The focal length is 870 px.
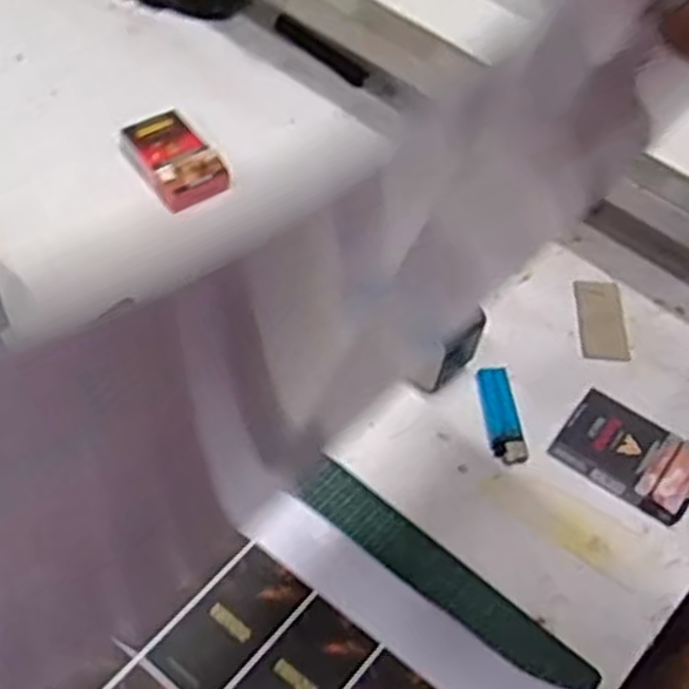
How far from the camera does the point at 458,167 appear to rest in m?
0.742

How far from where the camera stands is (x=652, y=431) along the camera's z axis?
66.3 cm

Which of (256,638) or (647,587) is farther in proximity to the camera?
(647,587)

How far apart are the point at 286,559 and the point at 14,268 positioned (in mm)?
376

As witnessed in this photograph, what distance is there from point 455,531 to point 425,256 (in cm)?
21.2

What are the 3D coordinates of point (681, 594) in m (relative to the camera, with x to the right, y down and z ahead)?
(0.230, 0.173, 0.599)

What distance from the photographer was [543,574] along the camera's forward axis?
601 mm

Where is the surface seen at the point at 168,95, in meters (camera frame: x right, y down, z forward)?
(-0.173, -0.240, 0.868)

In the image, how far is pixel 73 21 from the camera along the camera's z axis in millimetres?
939

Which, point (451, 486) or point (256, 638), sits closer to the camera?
point (256, 638)

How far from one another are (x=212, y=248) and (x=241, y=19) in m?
0.378

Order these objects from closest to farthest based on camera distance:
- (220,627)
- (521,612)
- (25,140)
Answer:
(220,627) < (521,612) < (25,140)

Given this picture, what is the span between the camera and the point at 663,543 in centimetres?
62.3

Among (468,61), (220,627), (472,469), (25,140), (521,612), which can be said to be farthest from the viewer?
(25,140)

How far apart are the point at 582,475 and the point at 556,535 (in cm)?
5.4

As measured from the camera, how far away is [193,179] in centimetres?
75.8

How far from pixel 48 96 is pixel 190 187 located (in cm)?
22.6

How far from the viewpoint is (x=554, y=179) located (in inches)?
28.25

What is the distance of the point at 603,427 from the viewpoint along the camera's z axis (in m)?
0.662

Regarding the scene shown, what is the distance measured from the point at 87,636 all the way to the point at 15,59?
64.9 cm

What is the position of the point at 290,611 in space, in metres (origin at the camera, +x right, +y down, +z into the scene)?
(-0.032, 0.159, 0.503)

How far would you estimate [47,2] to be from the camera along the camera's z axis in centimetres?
96.0
